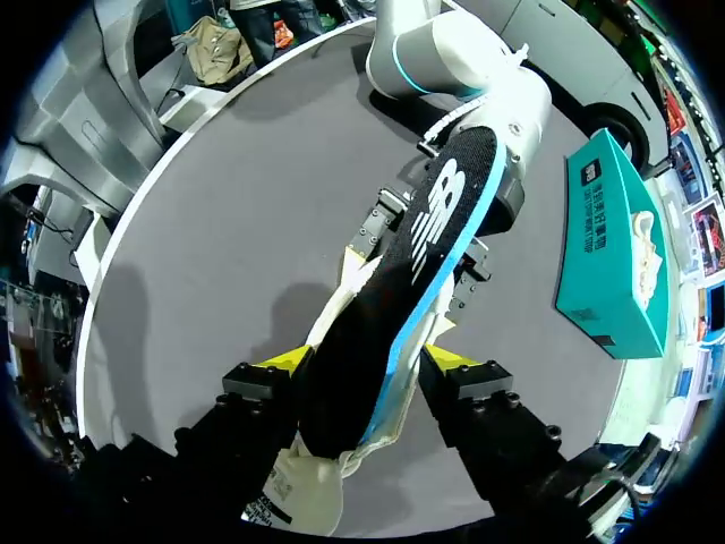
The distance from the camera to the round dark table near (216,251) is 23.9 cm.
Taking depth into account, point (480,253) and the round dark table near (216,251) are 28.2 cm apart.
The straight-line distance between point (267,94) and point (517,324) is 51.4 cm.
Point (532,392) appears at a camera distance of 23.6 cm.
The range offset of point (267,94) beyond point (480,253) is 10.1 cm.
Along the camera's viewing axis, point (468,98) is 22.6 cm out.
